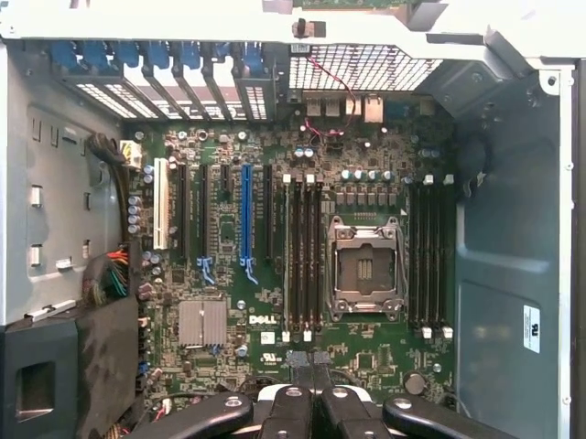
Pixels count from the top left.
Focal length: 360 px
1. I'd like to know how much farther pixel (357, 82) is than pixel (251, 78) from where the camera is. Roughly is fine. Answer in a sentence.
Depth difference is 58 millimetres.
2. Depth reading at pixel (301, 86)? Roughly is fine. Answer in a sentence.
It's roughly 314 millimetres from the lens.
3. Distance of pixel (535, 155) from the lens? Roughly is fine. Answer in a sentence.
I'd estimate 240 millimetres.
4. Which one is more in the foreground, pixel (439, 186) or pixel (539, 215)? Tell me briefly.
Closer: pixel (539, 215)
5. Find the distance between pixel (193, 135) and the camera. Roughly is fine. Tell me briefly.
Estimated at 352 millimetres.
